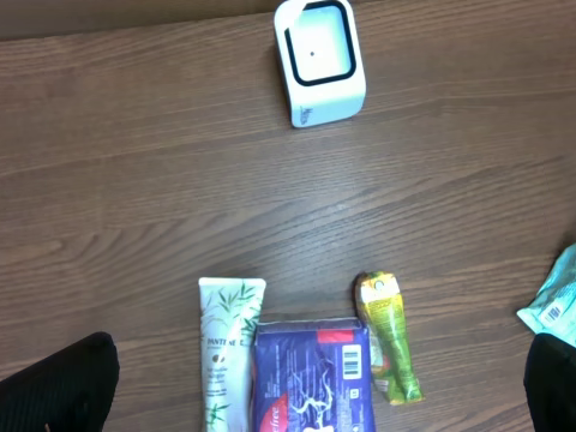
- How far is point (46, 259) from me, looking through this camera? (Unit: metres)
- Point (46, 259) sits about 0.455 metres away.
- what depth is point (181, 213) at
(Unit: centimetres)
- Its depth is about 46.8 centimetres.
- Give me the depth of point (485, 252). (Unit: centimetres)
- About 47.0 centimetres.
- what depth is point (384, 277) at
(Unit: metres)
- Looks like 0.406 metres.
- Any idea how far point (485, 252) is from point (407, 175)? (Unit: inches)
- That's roughly 5.4 inches.
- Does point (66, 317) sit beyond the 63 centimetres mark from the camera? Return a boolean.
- false
